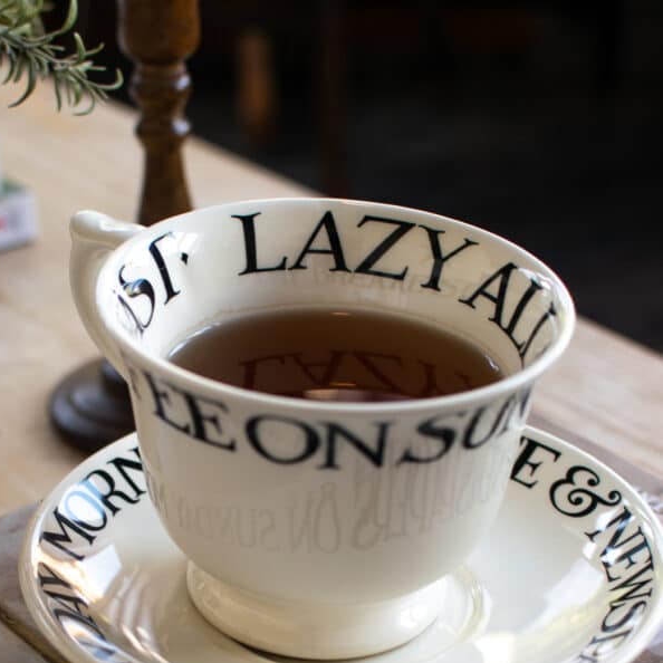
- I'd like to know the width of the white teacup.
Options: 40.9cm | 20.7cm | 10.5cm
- 10.5cm
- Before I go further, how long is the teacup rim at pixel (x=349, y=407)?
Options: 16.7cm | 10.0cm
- 10.0cm
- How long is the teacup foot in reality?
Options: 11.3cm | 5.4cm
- 5.4cm
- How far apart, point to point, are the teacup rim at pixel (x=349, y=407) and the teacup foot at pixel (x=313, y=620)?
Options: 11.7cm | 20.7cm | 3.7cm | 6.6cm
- 6.6cm
